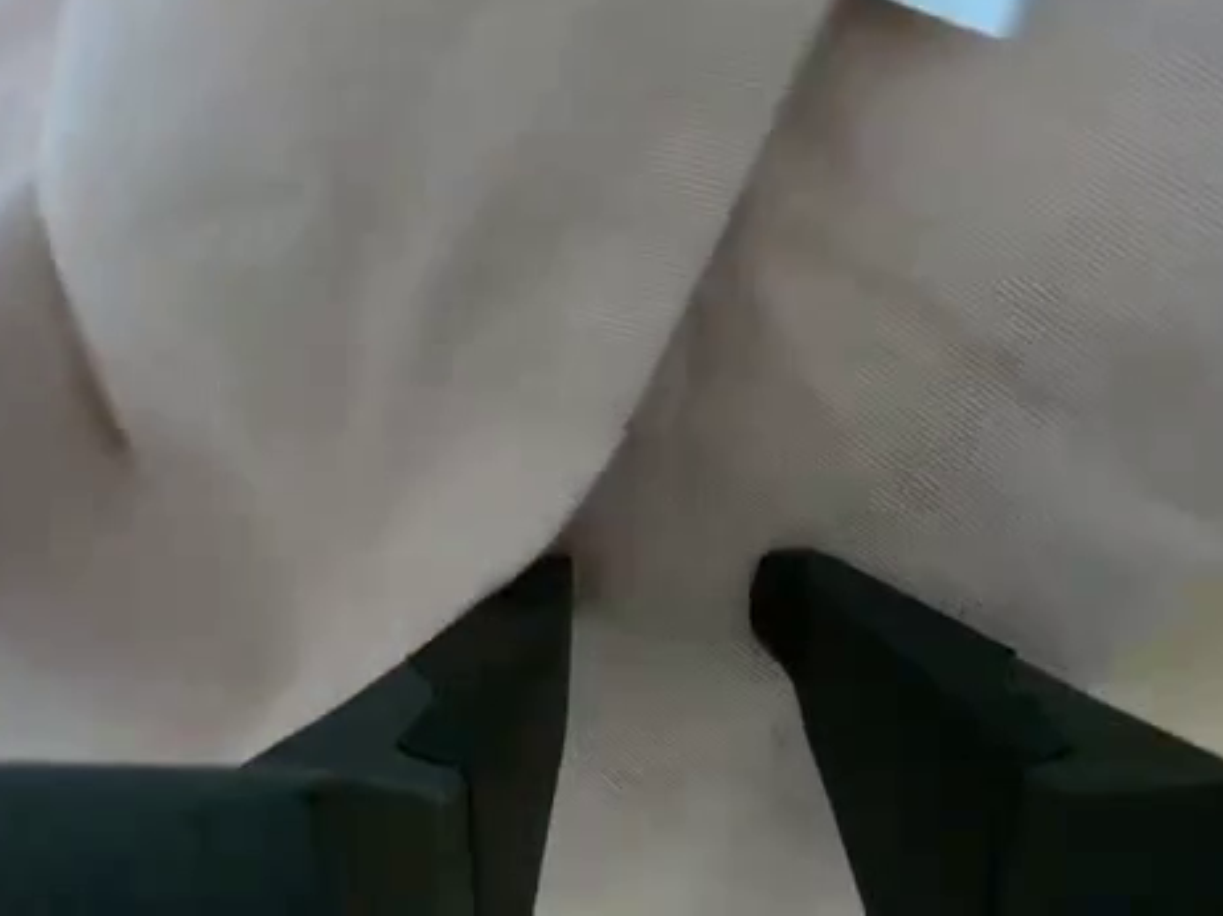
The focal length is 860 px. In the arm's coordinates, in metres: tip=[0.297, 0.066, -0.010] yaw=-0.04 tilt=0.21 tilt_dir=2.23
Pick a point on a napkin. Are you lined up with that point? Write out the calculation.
Napkin: pixel (655, 536)
Where the gripper would land: (687, 596)
Offset right in the image ≈ -0.004 m
Offset up in the image ≈ 0.009 m
Image right, in the arm's axes = (cos(yaw), sin(yaw)) = (cos(-0.04), sin(-0.04)) = (0.999, -0.040)
Image up, in the arm's axes = (-sin(yaw), cos(yaw)) = (0.040, 0.999)
Move = offset right × image right + offset up × image up = -0.004 × (0.999, -0.040) + 0.009 × (0.040, 0.999) = (-0.004, 0.009) m
Target = tip + move = (0.297, 0.066) + (-0.004, 0.009) = (0.293, 0.075) m
Distance to move = √((-0.004)² + 0.009²) = 0.010 m
Lined up (within 0.02 m)? 0.010 < 0.02, so yes
